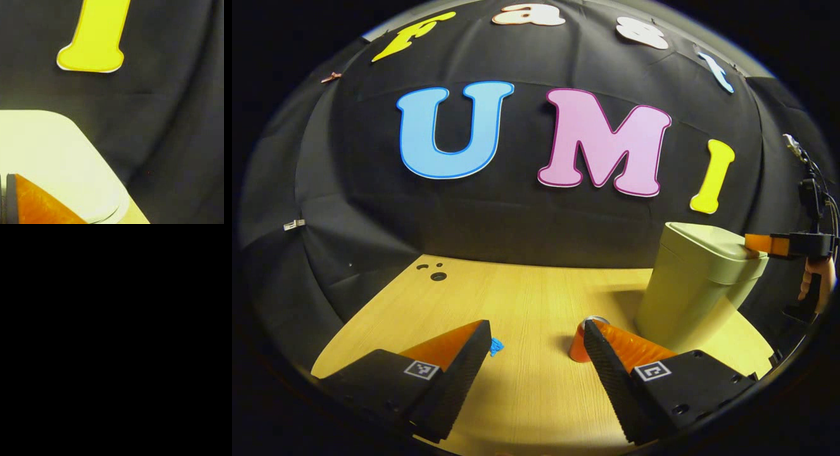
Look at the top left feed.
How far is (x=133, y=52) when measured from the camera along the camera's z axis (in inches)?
20.47

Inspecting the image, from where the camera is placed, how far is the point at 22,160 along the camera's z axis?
0.627 feet

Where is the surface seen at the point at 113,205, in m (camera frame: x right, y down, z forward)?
(0.008, 0.079, 0.167)

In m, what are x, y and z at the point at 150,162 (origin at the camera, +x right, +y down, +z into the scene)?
(0.146, 0.191, 0.788)

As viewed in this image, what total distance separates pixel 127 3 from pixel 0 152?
1.318 feet

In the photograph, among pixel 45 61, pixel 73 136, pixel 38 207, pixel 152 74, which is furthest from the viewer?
pixel 152 74

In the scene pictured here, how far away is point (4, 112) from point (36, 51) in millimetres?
193

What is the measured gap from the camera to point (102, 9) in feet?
1.380

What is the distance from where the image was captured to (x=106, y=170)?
20.4cm

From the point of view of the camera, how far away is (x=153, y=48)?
1.779 ft

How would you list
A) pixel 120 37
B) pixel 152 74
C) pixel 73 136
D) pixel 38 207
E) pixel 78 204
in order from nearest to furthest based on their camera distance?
1. pixel 38 207
2. pixel 78 204
3. pixel 73 136
4. pixel 120 37
5. pixel 152 74

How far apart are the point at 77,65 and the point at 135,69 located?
15.1cm

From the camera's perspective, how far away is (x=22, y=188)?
12.9 cm

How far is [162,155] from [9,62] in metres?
0.575

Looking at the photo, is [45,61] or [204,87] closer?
[45,61]

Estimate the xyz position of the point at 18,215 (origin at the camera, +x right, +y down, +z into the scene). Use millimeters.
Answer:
(-39, 59, 99)

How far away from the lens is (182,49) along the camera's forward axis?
0.596 metres

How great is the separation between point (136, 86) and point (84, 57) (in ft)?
0.571

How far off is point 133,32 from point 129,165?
1.619 feet

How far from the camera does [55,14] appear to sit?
38.4 centimetres

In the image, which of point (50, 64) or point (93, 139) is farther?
point (93, 139)

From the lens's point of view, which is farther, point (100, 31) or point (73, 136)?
point (100, 31)

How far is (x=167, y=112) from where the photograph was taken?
2.323 feet
